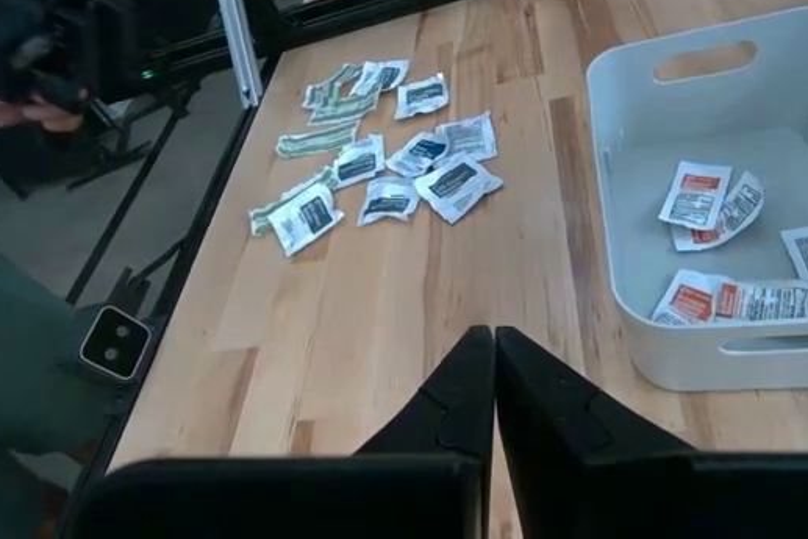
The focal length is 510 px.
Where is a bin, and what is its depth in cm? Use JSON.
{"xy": [772, 117], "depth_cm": 32.4}
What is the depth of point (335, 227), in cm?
40.5
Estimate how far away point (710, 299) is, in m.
0.27
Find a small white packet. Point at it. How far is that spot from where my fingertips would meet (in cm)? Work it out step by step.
Where the fingertips would meet: at (499, 342), depth ≈ 10.9 cm
Small white packet: at (744, 200), depth ≈ 30.0 cm
Forward = object depth − fingertip depth = 30.0 − 10.9 = 19.1 cm
Right of the fingertips ≈ 16.5 cm
Down from the fingertips ≈ -5.1 cm
Total distance = √(forward² + right² + down²) = √(19.1² + 16.5² + (-5.1)²) = 25.8 cm
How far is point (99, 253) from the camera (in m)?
2.02
